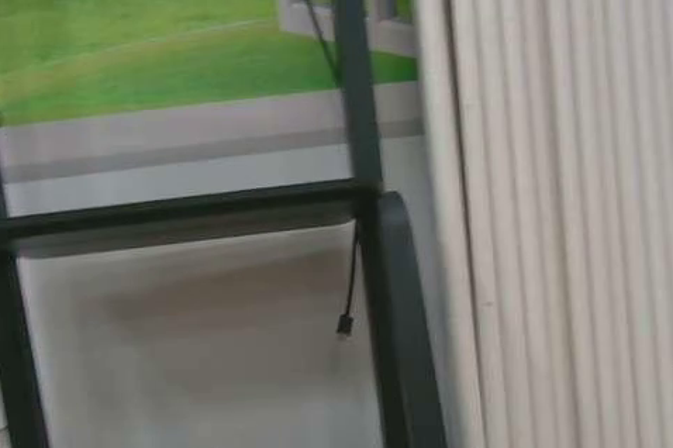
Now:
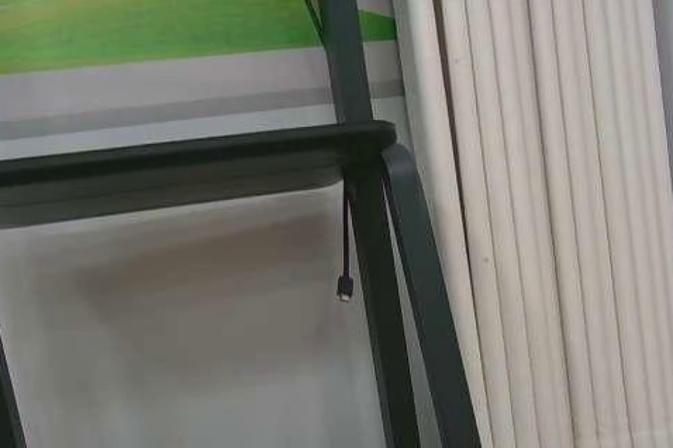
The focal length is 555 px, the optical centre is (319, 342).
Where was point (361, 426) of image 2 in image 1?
out of view
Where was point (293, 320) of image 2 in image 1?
[305, 350]
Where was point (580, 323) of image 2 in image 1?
[590, 372]
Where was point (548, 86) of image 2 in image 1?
[565, 131]
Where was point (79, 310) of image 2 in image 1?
[109, 331]
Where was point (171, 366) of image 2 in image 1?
[188, 387]
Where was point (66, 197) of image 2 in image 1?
[85, 240]
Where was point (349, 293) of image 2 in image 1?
[348, 331]
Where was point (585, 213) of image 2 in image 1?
[600, 260]
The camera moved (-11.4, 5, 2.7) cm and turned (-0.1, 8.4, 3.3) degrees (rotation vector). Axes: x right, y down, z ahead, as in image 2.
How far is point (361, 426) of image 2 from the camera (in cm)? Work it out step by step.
Same point in image 1: out of view, so can't triangulate
Estimated depth ≈ 91.0 cm
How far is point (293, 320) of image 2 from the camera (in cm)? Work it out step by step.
Same point in image 1: (305, 350)
Lens distortion: small
Without the rotation = (305, 350) rotated by (0.1, -8.4, -3.3) degrees = (223, 352)
Shift in x = 223 − 293 = -70 px
Pixels from centre = 223 − 319 = -96 px
Depth = (focal length × move right − pixels from centre × move ahead) / shift = (555 × (-11.4) − (-96) × 2.7) / (-70) = (-6327 − (-259.2)) / (-70) = -6067.8 / (-70) = 86.7 cm
